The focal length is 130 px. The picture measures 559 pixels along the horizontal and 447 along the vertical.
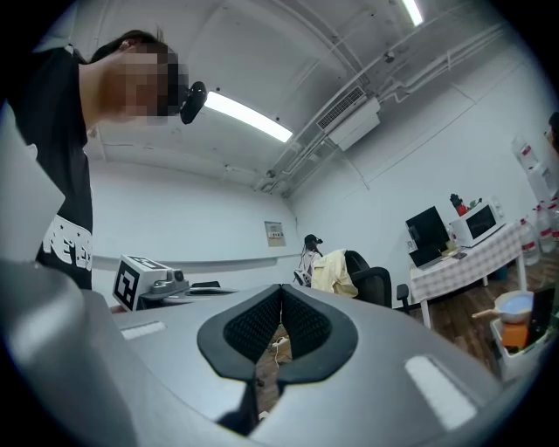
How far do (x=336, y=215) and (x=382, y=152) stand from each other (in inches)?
56.54

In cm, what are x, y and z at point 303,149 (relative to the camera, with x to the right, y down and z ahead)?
(42.5, -138.8, 238.4)

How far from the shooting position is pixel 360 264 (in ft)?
2.134

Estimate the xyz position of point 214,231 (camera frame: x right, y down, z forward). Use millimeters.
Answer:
(-1124, 191, 2048)

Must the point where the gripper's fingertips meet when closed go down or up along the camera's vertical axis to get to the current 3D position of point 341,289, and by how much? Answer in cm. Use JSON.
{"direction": "down", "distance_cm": 28.6}

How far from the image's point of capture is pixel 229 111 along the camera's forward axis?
1.257m

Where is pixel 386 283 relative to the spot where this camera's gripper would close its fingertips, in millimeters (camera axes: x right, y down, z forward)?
(520, 256, 402)

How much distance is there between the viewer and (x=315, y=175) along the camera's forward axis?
2919 mm

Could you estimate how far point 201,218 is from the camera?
199.2cm

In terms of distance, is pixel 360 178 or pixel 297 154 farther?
pixel 297 154

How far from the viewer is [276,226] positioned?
2.919m

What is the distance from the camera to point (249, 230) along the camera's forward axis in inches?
96.78

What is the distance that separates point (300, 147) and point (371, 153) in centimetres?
133.6

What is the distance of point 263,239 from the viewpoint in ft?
8.432

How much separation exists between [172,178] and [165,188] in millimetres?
246

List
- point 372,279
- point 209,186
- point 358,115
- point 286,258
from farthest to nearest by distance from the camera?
point 286,258 > point 209,186 > point 358,115 > point 372,279

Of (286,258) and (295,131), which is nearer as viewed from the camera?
(295,131)

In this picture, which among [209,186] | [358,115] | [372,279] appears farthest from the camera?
[209,186]

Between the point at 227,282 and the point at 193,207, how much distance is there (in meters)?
1.367

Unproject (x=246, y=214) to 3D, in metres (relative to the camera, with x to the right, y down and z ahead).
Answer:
(-0.705, -0.122, 2.587)

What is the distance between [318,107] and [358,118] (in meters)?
0.711

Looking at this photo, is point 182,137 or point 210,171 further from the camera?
point 210,171

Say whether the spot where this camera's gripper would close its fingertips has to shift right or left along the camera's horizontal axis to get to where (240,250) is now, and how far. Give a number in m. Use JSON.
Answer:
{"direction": "left", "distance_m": 0.707}

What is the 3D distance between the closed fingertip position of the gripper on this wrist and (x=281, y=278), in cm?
261.2

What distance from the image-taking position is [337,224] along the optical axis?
2454 mm

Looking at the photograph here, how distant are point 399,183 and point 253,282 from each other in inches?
114.16

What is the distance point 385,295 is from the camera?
0.509 m
